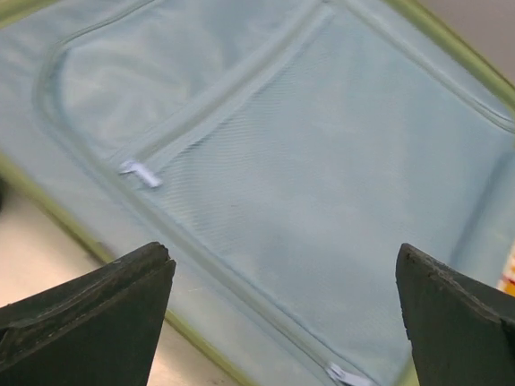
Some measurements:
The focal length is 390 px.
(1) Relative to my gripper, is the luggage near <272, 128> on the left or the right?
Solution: I'm going with left.
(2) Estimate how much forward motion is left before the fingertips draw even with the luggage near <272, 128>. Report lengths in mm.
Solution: That'd be 202 millimetres.
